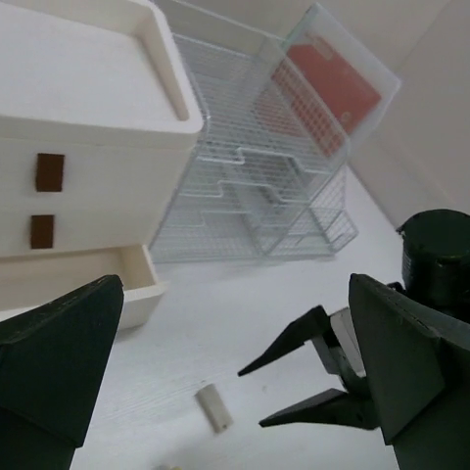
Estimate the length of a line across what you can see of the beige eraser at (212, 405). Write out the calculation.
Actual size ≈ 5.4 cm
Edge pixels: (203, 388), (225, 429)
Size in the image = sqrt((225 - 203)^2 + (429 - 388)^2) = 47 px
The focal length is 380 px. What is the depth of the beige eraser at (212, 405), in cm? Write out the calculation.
Distance = focal length * actual size / size in the image = 380 * 5.4 / 47 = 43.7 cm
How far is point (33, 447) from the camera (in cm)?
9.0
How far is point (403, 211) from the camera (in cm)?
94.3
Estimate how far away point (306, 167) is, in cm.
64.3
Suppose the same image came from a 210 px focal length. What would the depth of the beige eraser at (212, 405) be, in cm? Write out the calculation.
Distance = focal length * actual size / size in the image = 210 * 5.4 / 47 = 24.1 cm
